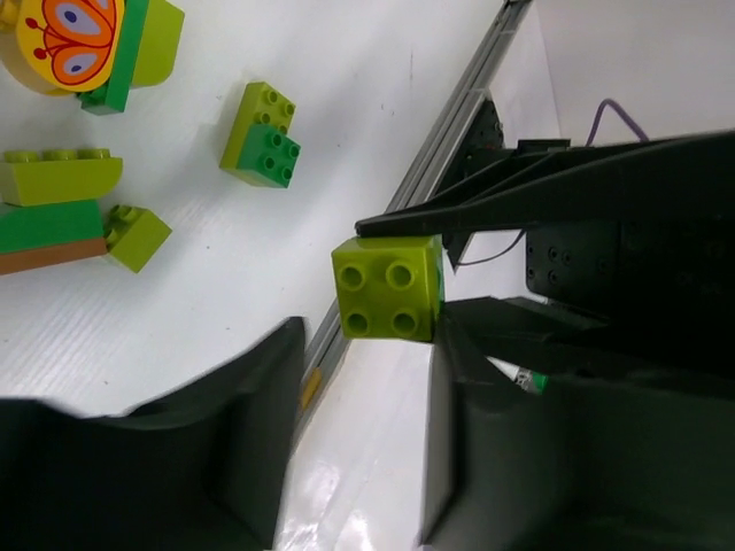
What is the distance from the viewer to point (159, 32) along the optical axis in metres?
0.233

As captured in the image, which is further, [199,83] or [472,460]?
[199,83]

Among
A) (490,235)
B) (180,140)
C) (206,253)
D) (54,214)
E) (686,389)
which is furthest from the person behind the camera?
(490,235)

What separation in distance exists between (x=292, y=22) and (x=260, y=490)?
33.5cm

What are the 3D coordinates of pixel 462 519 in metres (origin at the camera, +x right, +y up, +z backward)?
(0.015, -0.039, -0.072)

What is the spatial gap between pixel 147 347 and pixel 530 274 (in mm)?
236

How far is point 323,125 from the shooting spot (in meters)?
0.374

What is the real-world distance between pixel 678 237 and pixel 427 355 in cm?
45.4

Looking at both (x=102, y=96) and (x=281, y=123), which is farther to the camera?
(x=281, y=123)

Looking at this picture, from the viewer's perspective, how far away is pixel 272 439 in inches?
4.12

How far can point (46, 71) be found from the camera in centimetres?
19.9

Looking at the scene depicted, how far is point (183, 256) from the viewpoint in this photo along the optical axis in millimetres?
298

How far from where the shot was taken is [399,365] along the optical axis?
1.713 ft

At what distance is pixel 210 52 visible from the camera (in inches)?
11.33

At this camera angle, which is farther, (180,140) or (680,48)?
(680,48)

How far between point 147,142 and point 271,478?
233 mm

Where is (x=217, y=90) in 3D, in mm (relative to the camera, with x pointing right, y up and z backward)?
(-99, 125, -297)

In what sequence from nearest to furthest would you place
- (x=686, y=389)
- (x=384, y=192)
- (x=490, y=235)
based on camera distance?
1. (x=686, y=389)
2. (x=384, y=192)
3. (x=490, y=235)

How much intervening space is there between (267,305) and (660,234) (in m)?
0.283

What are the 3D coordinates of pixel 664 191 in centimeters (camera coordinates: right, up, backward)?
(7.8, 2.3, -11.7)

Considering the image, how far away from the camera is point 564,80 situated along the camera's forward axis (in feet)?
2.369

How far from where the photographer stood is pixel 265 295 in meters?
0.359

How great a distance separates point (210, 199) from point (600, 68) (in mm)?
646
